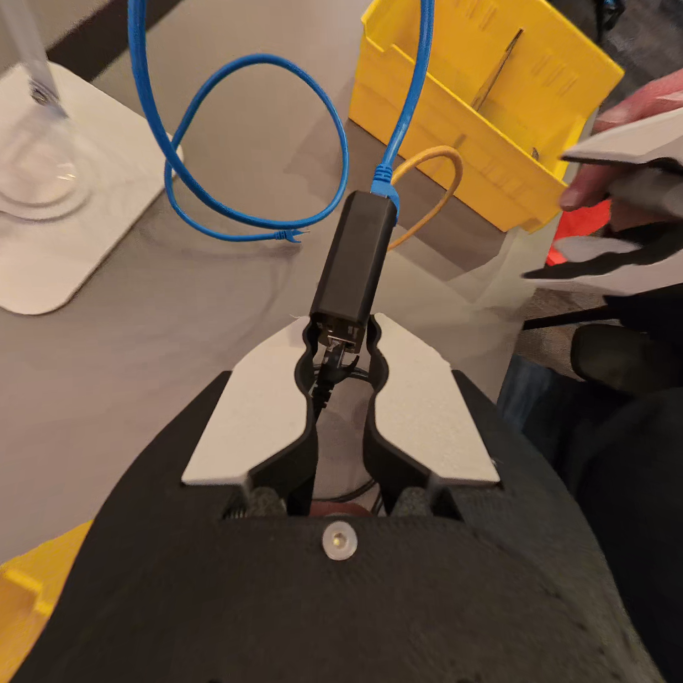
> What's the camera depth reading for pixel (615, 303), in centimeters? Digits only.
39.4
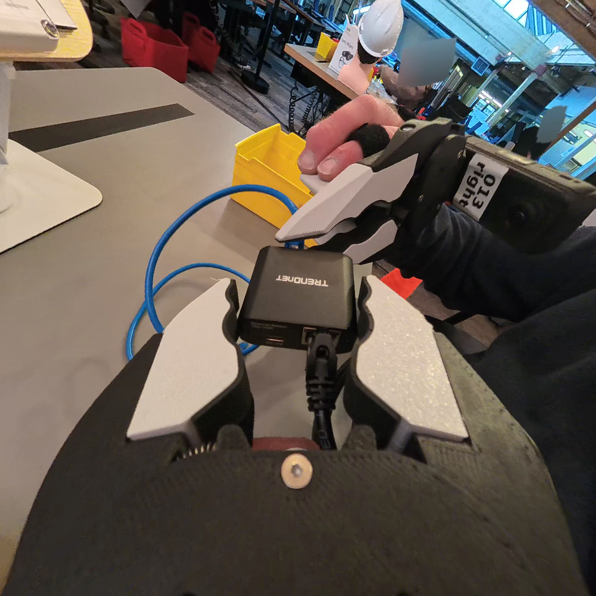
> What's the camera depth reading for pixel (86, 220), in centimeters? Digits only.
33.4
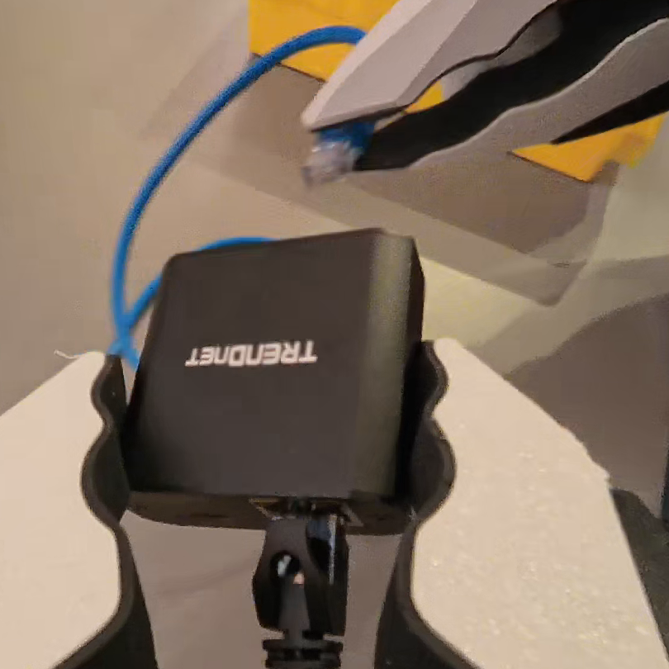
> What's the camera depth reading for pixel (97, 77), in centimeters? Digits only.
47.5
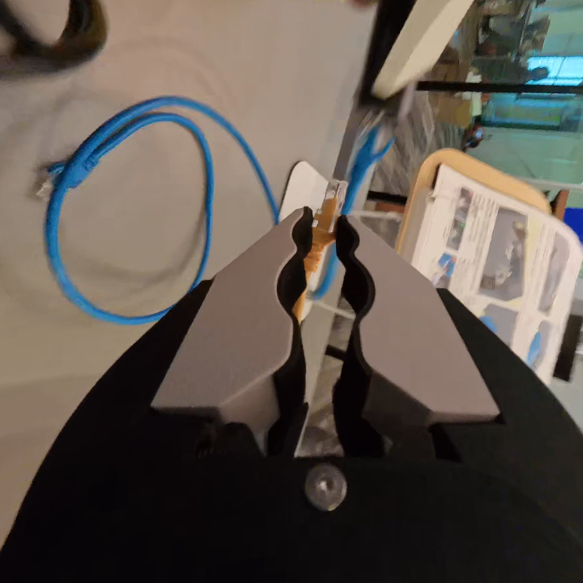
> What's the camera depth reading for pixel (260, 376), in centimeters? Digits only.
7.3
